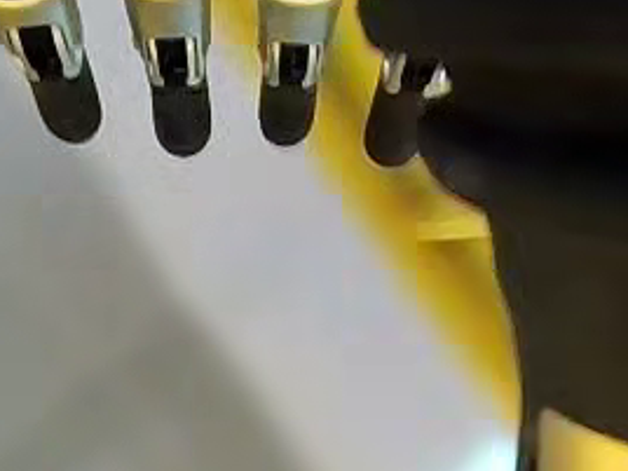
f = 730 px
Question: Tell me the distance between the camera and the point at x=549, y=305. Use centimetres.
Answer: It's about 6.9cm away.

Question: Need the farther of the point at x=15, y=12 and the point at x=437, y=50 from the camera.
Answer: The point at x=15, y=12 lies farther out.

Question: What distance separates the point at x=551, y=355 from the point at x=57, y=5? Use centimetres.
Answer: Looks like 11.9cm.

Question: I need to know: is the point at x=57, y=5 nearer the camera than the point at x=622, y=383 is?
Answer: no

